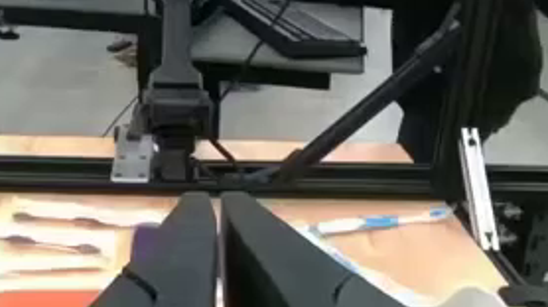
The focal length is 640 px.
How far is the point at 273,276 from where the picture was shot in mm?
78

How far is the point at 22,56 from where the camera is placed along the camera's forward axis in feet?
11.456

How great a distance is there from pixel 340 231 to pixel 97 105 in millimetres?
2376

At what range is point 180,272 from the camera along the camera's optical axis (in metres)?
0.076

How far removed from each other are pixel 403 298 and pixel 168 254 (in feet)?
2.091

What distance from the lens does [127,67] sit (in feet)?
11.307

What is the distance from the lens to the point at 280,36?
4.004 ft

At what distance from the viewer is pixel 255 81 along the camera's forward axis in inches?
47.66

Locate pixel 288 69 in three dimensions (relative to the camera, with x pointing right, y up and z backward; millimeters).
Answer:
(22, 155, -1192)

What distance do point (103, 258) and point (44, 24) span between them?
689 millimetres

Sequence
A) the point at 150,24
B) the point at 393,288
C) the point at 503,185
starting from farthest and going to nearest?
the point at 150,24, the point at 503,185, the point at 393,288

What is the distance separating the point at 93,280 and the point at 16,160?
11.17 inches

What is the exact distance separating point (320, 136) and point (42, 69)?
9.270ft

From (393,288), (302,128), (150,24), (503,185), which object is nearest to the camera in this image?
(393,288)

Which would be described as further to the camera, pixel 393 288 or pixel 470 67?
pixel 470 67

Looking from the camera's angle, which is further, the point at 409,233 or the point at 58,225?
the point at 409,233

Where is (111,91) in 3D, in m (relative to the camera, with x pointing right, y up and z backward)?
(-0.823, 0.312, -3.135)

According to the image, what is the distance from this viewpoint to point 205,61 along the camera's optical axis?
3.933 ft

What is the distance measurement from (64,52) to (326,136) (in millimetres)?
3112

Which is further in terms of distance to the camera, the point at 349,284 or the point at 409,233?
the point at 409,233

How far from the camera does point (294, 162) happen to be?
863 millimetres

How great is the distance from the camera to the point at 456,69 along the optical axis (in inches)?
32.71

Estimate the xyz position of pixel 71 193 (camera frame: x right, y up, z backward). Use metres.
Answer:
(-0.265, -0.054, -0.812)
